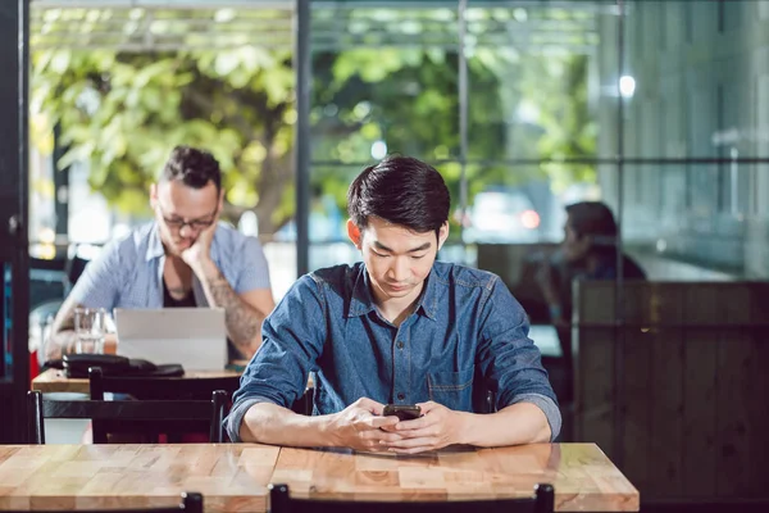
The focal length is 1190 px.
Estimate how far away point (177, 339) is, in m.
3.738
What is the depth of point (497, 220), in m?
5.324
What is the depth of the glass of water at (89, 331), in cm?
392.8
